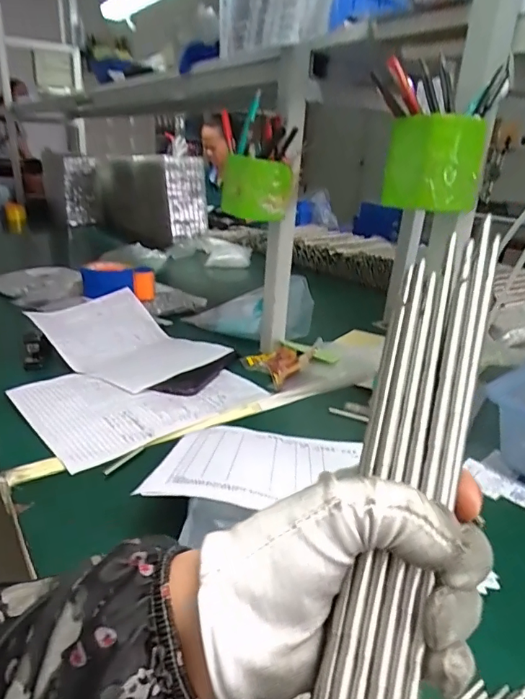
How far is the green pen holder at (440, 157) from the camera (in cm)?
47.1
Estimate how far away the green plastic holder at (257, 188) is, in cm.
67.5
